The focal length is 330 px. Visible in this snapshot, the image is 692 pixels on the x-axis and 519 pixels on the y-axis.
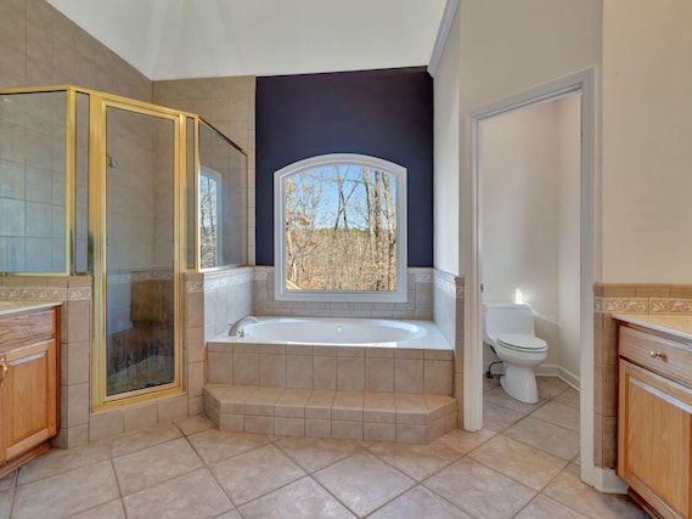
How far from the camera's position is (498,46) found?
195cm

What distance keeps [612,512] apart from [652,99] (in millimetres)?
1880

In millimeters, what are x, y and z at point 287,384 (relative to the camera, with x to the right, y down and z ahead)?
(-415, 879, 2281)

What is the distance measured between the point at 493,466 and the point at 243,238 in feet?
8.63

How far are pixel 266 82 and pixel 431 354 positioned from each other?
2.91 m

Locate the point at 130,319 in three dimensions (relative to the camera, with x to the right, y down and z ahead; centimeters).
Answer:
(-148, 41, 218)

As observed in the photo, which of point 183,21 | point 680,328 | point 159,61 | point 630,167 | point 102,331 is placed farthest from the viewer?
point 159,61

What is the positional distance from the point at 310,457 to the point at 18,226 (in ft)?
7.28

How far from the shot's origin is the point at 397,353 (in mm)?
2235

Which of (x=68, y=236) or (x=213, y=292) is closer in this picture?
(x=68, y=236)

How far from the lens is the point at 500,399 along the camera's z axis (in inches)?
103

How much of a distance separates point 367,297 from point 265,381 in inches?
49.7

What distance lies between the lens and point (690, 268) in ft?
5.23

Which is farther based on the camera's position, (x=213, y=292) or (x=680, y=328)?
(x=213, y=292)

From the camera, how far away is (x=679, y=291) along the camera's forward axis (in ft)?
5.20

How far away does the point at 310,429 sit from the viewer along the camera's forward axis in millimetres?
2019

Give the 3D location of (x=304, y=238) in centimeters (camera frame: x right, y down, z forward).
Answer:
(-42, -20, 323)

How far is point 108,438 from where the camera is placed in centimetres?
194

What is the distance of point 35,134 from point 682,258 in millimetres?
3562

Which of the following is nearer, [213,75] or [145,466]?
[145,466]

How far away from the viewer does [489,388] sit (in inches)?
111

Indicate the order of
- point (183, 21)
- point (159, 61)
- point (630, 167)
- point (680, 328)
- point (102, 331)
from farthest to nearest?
point (159, 61) → point (183, 21) → point (102, 331) → point (630, 167) → point (680, 328)

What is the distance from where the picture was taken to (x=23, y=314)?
5.34 feet
